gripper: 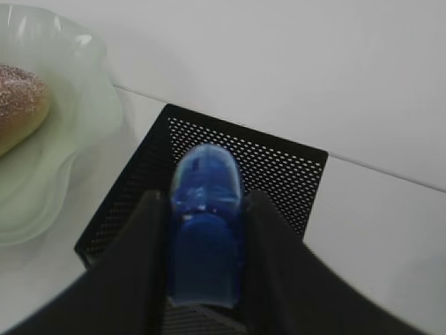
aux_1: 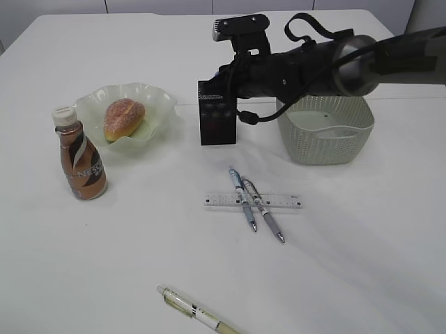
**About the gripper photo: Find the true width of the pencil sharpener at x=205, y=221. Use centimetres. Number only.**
1.7

